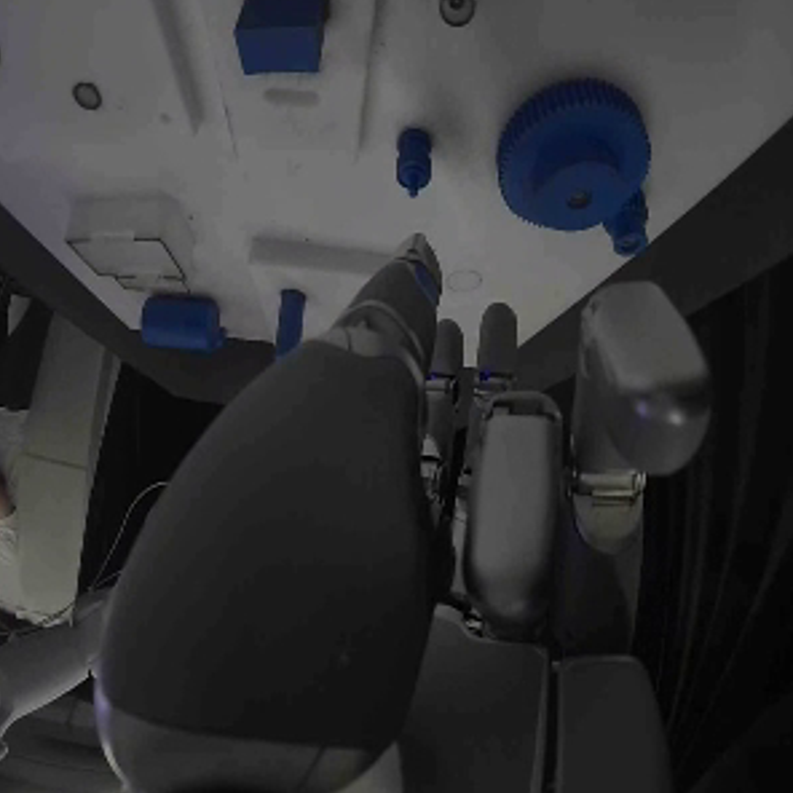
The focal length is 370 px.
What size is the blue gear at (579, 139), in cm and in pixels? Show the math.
True size ≈ 4.9 cm
Edge pixels: (559, 229), (593, 77)
Size in the image = √((593 − 559)² + (229 − 77)²) = 156 px
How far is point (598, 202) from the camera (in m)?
0.11
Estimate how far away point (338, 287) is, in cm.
21.2
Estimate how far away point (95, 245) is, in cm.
17.1
